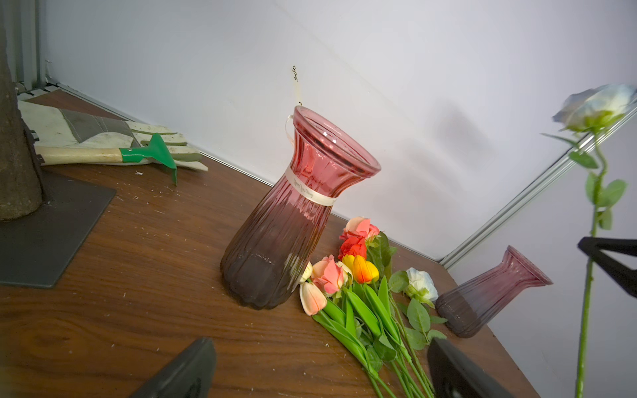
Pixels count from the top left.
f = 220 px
Operator: Current distance from fingertips to the wooden handle, in mm?
Robot: 375 mm in a straight line.
